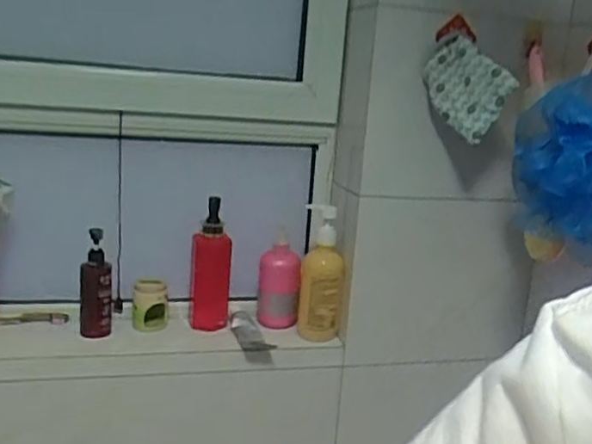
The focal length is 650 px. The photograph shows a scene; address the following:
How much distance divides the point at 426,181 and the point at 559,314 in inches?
33.66

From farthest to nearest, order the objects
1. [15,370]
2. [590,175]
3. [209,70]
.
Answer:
1. [209,70]
2. [15,370]
3. [590,175]

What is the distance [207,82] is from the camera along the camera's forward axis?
1.109m

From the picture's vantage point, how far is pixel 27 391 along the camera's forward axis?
1.012 meters

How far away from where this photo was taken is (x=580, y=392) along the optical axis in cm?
20.6

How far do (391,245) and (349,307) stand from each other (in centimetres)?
12.4

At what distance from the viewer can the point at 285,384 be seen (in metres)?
1.095

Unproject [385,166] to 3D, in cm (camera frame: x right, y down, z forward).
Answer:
(14.0, -8.6, 101.5)

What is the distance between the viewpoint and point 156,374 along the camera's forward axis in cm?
104.5

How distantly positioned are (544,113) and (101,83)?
0.697m

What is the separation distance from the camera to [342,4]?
1049 mm

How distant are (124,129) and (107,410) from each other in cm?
46.4

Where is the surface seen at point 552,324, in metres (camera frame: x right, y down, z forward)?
(0.092, 0.037, 0.235)

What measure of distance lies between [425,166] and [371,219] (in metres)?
0.132

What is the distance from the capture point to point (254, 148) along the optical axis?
113.8 centimetres

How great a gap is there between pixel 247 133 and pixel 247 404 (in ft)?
1.513

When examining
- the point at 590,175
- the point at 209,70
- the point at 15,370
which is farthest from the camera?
the point at 209,70

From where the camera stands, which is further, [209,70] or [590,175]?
[209,70]

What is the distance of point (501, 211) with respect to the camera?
1.100 metres

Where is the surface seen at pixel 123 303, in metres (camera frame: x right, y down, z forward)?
(-0.305, 0.144, 1.156)

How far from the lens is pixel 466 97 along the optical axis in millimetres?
948

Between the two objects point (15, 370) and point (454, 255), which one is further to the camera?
point (454, 255)
